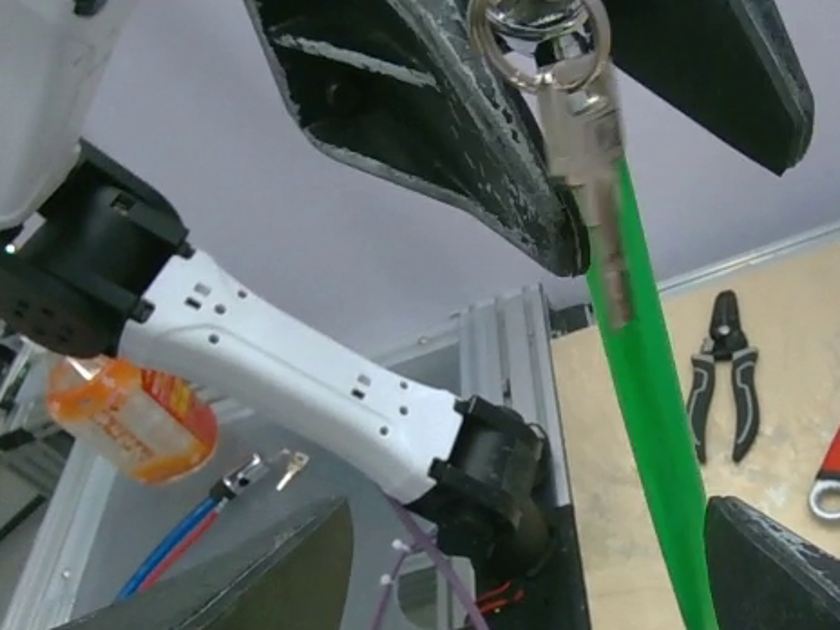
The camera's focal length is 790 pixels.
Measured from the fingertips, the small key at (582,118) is 7.4 centimeters away.
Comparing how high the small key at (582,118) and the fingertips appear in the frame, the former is higher.
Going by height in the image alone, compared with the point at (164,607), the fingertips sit higher.
